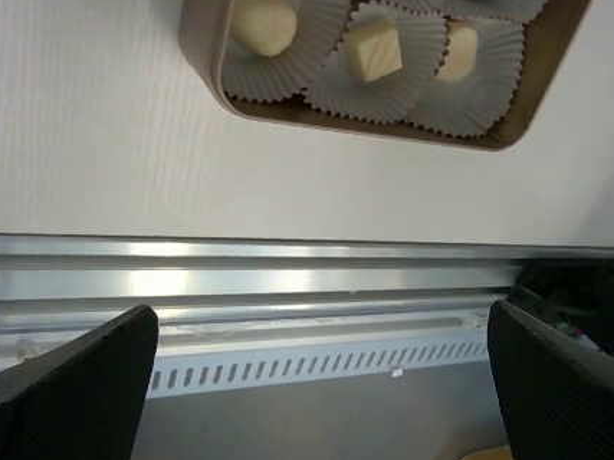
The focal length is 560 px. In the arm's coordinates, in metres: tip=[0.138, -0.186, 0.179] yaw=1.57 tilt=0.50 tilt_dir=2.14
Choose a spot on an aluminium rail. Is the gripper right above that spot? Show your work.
Aluminium rail: at (286, 281)
Going straight down, the gripper lands at: (173, 96)
Error right in the picture ≈ 0.054 m
Error up in the picture ≈ -0.139 m
Picture right, in the arm's axes = (cos(yaw), sin(yaw)) = (cos(1.57), sin(1.57)) = (0.001, 1.000)
Picture up, in the arm's axes = (-sin(yaw), cos(yaw)) = (-1.000, 0.001)
Move = error right * picture right + error up * picture up = 0.054 * (0.001, 1.000) + (-0.139) * (-1.000, 0.001) = (0.139, 0.054) m
Goal = tip + move = (0.138, -0.186) + (0.139, 0.054) = (0.277, -0.132) m
Distance to move = sqrt(0.139^2 + 0.054^2) = 0.149 m
Lined up (within 0.02 m)? 0.149 >= 0.02, so no
